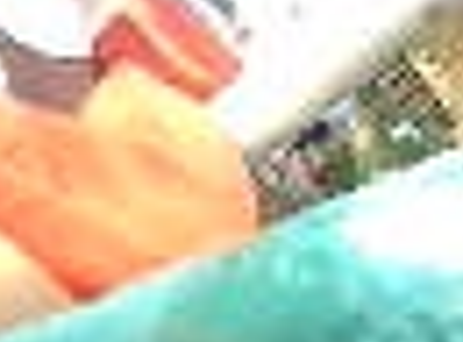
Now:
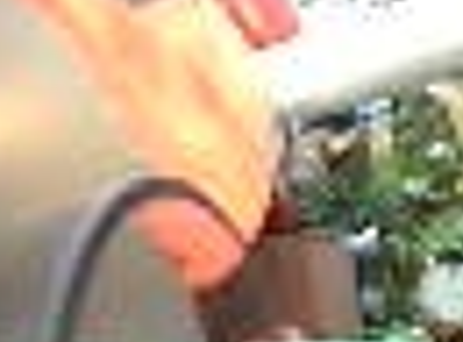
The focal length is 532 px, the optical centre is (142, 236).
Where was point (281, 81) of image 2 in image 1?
[238, 123]
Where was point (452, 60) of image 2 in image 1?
[394, 38]
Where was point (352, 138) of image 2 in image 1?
[330, 148]
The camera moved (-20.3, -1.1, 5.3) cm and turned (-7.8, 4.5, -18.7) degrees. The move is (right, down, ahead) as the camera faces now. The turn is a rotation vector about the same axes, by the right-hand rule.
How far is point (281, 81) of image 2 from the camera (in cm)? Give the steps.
Same point in image 1: (238, 123)
Lens distortion: too large to triangulate
Estimated depth ≈ 317.5 cm
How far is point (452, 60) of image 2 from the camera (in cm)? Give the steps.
Same point in image 1: (394, 38)
Lens distortion: too large to triangulate
Estimated depth ≈ 272.4 cm
